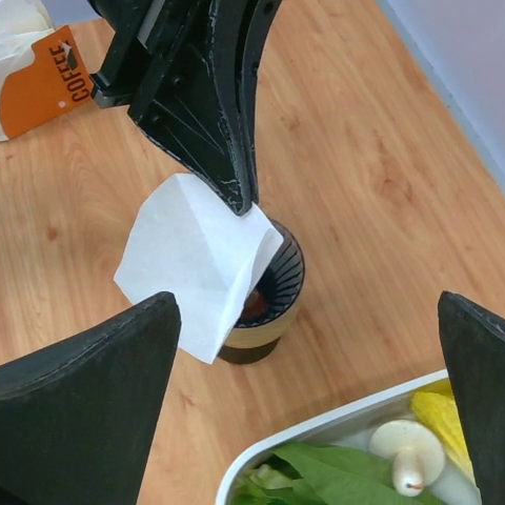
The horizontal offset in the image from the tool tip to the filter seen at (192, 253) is 6.7 cm to the left.
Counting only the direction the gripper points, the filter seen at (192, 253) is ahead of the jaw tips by 9.2 cm.
